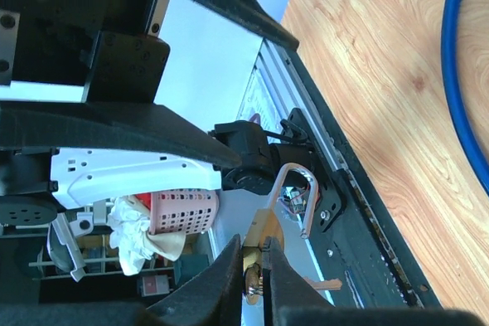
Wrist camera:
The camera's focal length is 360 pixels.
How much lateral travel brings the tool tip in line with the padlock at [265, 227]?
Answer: 0.4 cm right
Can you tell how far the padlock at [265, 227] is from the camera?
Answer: 15.5 cm
